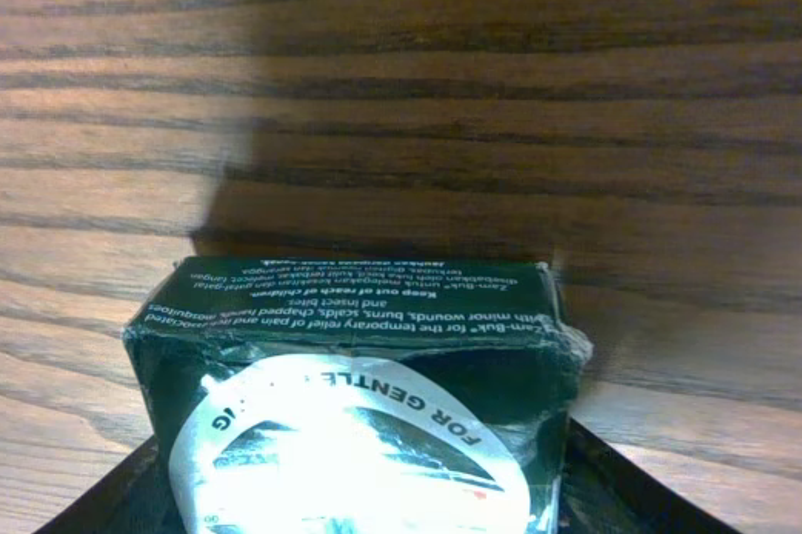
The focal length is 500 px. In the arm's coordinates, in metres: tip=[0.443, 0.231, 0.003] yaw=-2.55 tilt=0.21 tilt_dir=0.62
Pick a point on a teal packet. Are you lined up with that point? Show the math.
Teal packet: at (359, 382)
Going straight down, the gripper lands at: (357, 410)
Gap right in the image ≈ 0.006 m
Gap up in the image ≈ 0.031 m
Image right, in the arm's axes = (cos(yaw), sin(yaw)) = (cos(-2.55), sin(-2.55)) = (-0.830, -0.558)
Image up, in the arm's axes = (-sin(yaw), cos(yaw)) = (0.558, -0.830)
Move = gap right × image right + gap up × image up = 0.006 × (-0.830, -0.558) + 0.031 × (0.558, -0.830) = (0.012, -0.029) m
Target = tip + move = (0.443, 0.231) + (0.012, -0.029) = (0.455, 0.202) m
Length of the move = √(0.012² + (-0.029)²) = 0.031 m
Lined up (within 0.02 m)? 0.031 ≥ 0.02, so no
